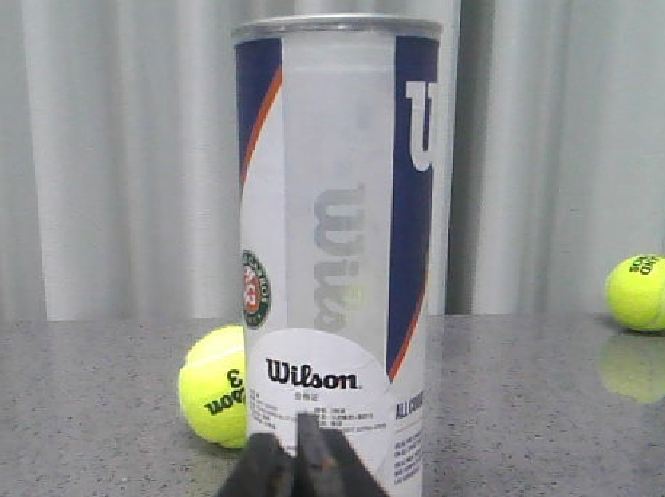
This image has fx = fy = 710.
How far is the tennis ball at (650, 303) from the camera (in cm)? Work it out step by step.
True size ≈ 6.3 cm
Edge pixels: (650, 255), (650, 330)
Size in pixels = 330 - 255 = 75 px
Distance from the camera = focal length * true size / size in pixels = 710 * 6.3 / 75 = 59.6 cm
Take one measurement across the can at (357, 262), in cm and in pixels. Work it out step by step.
True size ≈ 6.9 cm
Edge pixels: (242, 258), (427, 266)
Size in pixels = sqrt((427 - 242)^2 + (266 - 258)^2) = 185 px
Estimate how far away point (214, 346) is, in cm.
38.8
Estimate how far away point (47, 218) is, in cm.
64.2
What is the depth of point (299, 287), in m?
0.254
